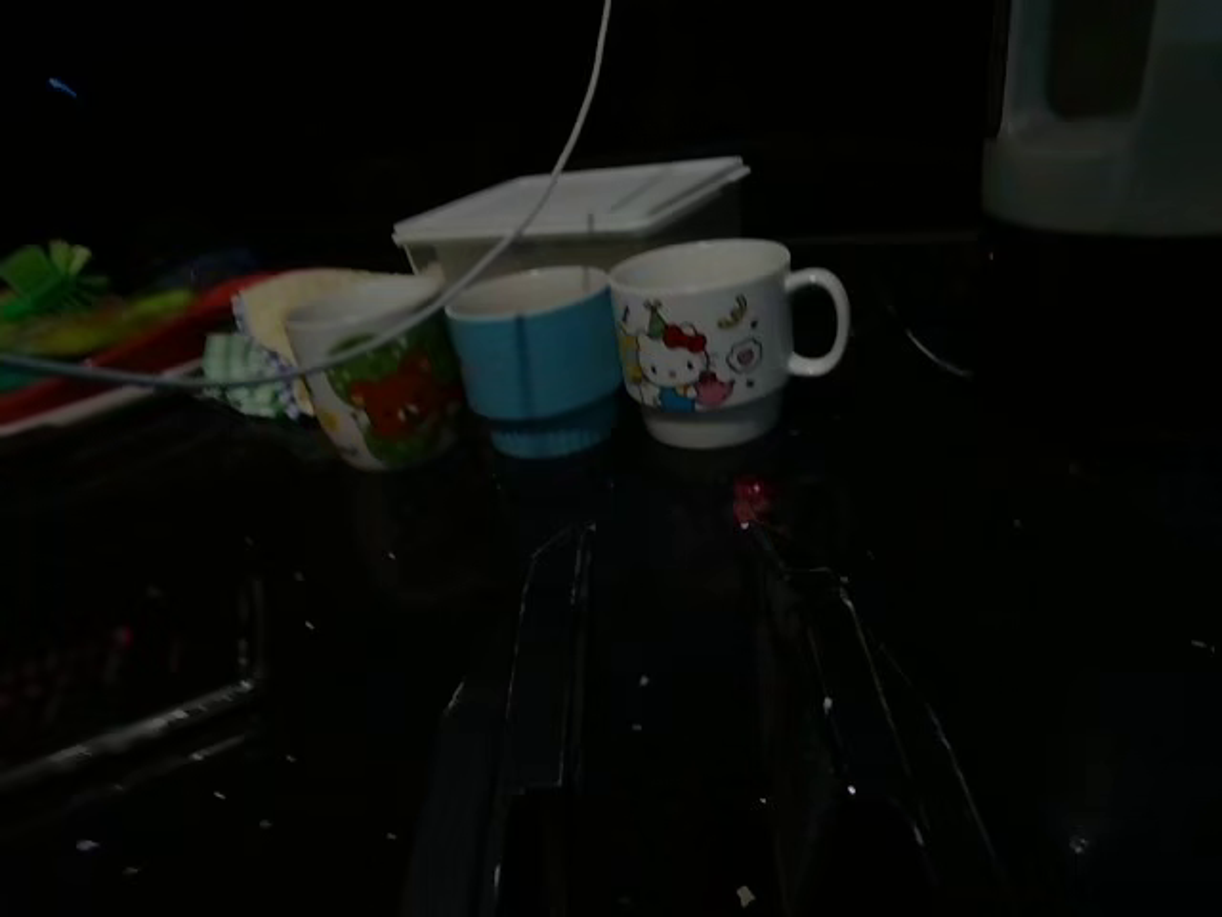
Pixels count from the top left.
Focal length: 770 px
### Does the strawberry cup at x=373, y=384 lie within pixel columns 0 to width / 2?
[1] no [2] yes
2

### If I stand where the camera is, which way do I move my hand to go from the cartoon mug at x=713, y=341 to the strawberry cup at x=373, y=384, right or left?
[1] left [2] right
1

